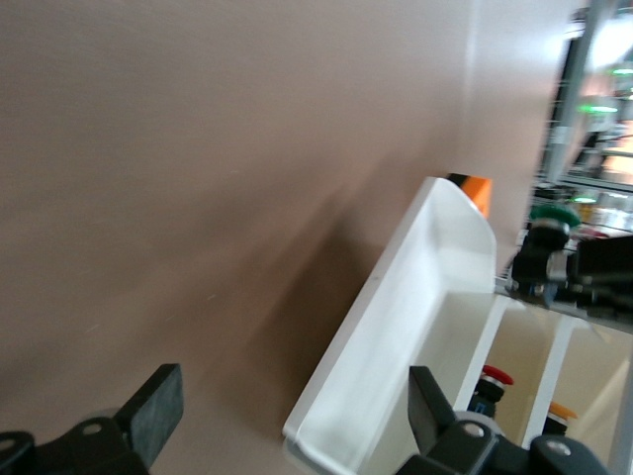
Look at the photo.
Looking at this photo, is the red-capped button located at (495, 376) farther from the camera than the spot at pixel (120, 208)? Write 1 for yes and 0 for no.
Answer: 1
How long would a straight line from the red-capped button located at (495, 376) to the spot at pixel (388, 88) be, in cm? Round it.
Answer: Approximately 34 centimetres.
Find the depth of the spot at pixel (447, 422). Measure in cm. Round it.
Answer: Estimated at 11 centimetres.
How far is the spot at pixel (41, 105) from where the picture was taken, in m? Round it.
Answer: Roughly 0.17 metres.
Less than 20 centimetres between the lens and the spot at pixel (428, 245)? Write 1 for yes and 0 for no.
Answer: 0
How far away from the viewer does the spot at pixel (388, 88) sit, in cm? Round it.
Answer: 41 centimetres.
